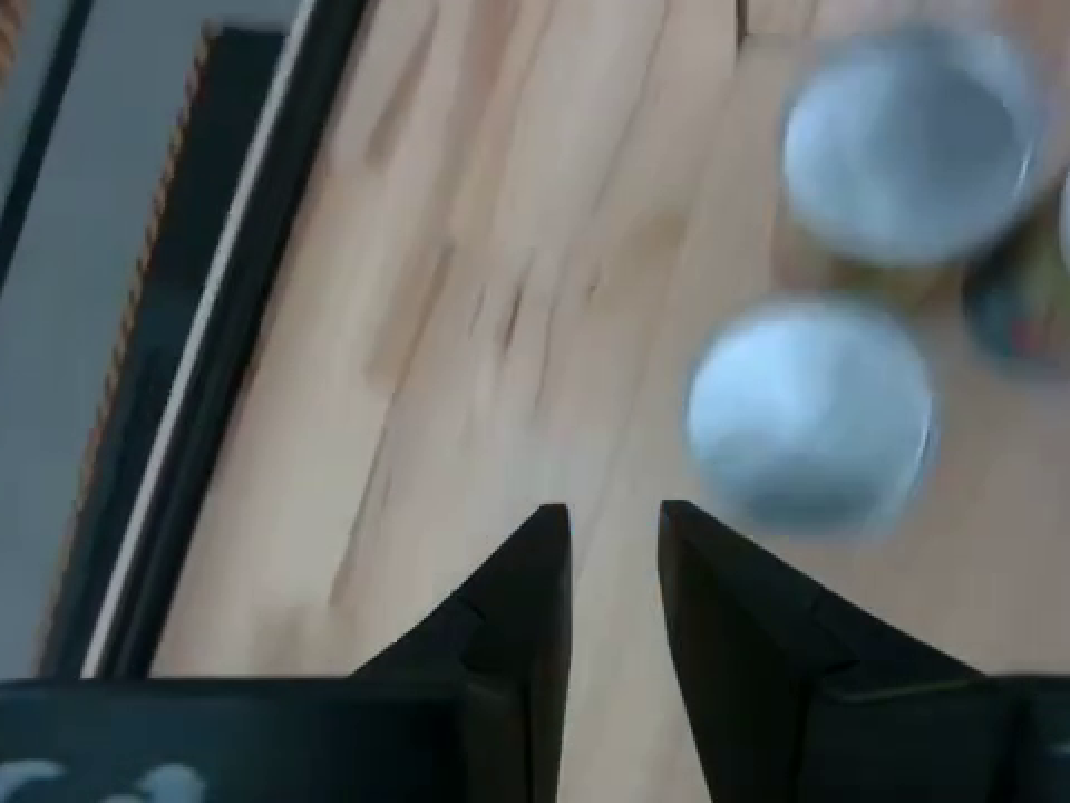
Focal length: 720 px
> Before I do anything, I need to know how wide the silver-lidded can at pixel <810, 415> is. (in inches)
The silver-lidded can at pixel <810, 415>: about 2.6 in.
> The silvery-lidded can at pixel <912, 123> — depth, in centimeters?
19.9 cm.
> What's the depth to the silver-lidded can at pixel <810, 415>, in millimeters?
Depth: 198 mm.
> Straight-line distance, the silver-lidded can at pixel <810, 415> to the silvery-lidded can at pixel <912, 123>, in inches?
Approximately 3.4 in.
